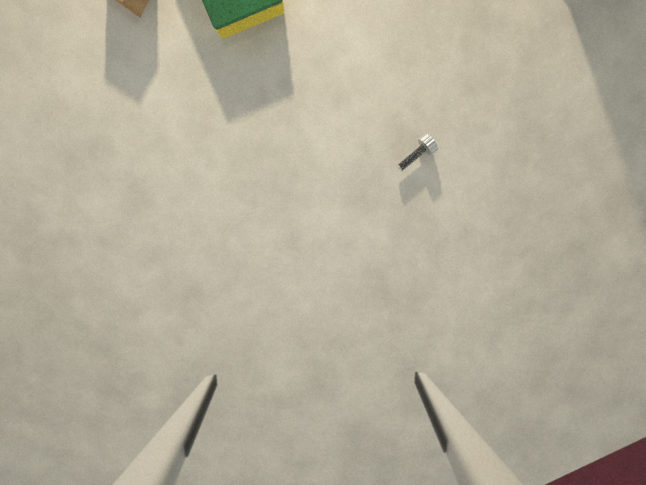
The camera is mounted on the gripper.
**Question:** What's the z-distance of the surface at (56, 101) from the camera, in inches? Roughly is fine. Just the number.
**Answer:** 15

**Question:** Tell me the distance from the viewpoint to the bolt @ (419, 151). (Unit: inches) Roughly is fine. Just the number.
**Answer:** 16

**Question:** How long would a straight line from the surface at (238, 286) to the bolt @ (419, 151) be, in inches? Roughly is fine. Just the number.
**Answer:** 11

**Question:** Estimate depth: the surface at (238, 286). (Unit: inches) Roughly is fine. Just the number.
**Answer:** 17

**Question:** Distance, the surface at (452, 41) to the surface at (290, 100), in inches? Roughly is fine. Just the number.
**Answer:** 7

